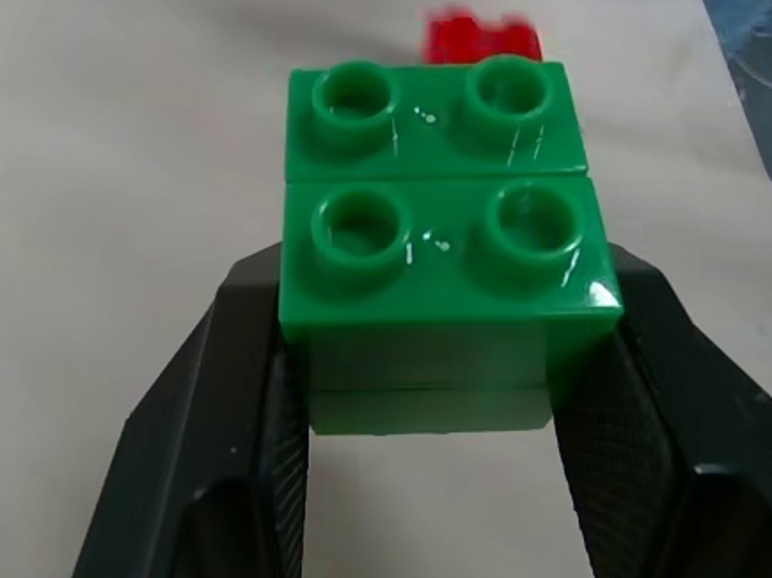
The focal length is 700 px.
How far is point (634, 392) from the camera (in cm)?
6.6
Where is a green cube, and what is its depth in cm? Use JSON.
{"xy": [437, 238], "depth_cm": 7.3}
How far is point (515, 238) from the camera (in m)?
0.074
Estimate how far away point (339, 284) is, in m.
0.070
